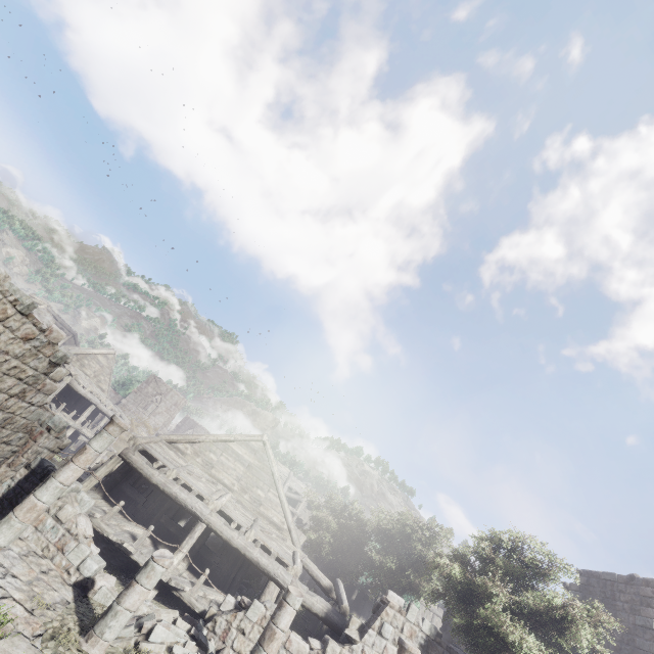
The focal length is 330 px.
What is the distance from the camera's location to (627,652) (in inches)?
573

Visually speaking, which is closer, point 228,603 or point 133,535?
point 228,603

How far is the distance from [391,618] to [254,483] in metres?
7.98

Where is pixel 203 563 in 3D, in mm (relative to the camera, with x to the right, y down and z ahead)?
(-5322, 10224, 14133)

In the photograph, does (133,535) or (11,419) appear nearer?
(11,419)

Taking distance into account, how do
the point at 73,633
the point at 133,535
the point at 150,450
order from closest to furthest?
the point at 73,633, the point at 133,535, the point at 150,450

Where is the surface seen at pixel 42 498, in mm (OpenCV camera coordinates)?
(-7309, 4396, 8398)

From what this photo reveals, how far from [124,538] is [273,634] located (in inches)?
286

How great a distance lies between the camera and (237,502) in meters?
15.6

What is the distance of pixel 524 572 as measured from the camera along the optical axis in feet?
42.5

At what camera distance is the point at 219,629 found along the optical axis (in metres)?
9.93

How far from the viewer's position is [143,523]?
14.2 meters

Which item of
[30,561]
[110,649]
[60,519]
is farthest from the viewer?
[60,519]

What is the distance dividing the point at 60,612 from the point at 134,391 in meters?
40.3

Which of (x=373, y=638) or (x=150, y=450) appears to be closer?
(x=373, y=638)

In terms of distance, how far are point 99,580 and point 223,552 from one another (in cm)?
557

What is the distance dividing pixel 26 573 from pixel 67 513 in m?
1.93

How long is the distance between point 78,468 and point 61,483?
46cm

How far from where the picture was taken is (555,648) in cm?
1246

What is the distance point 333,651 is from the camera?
33.8ft

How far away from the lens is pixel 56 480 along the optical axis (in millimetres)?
8641

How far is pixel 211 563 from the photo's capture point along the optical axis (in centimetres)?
1419

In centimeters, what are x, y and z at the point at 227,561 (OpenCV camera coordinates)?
(-438, 1030, 1436)
